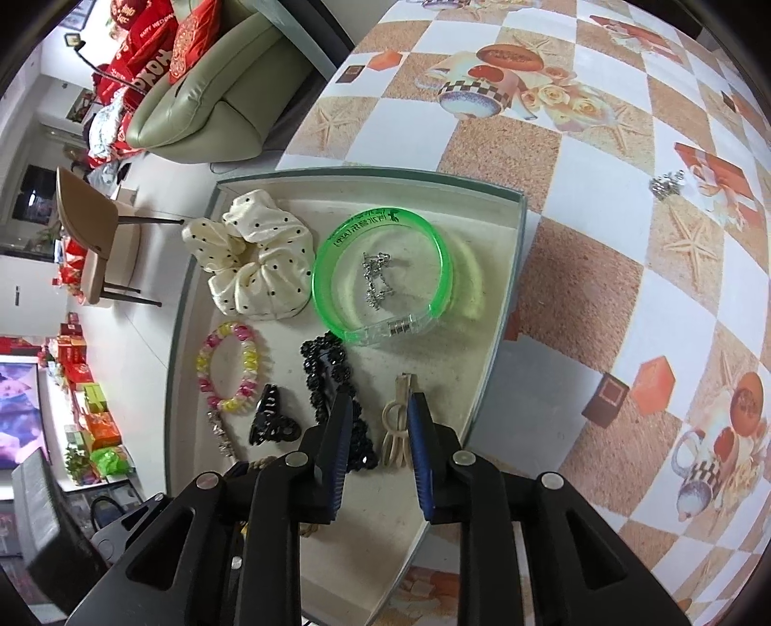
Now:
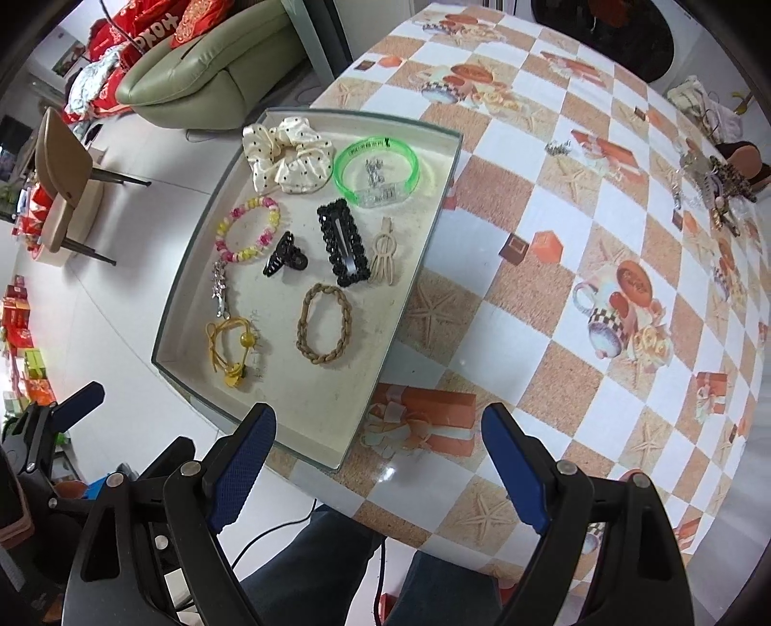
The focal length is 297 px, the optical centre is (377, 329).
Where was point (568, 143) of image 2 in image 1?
[678, 170]
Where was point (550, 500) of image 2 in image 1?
on the gripper
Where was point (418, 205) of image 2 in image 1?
[455, 338]
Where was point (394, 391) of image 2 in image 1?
[422, 573]
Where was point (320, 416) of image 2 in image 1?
[341, 582]
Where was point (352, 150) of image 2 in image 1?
[339, 237]
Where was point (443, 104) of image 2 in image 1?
[478, 119]
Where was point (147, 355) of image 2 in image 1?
hidden
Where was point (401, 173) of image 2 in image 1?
[423, 273]
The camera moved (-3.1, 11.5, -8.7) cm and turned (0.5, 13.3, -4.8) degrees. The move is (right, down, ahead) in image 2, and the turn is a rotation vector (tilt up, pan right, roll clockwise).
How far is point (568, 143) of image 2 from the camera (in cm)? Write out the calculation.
In image 1: (678, 170)
Lens distortion: too large to triangulate
Depth ~ 21.9 cm
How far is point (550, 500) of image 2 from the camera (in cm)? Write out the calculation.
In image 1: it moves with the camera, so can't triangulate
Depth ~ 6.0 cm
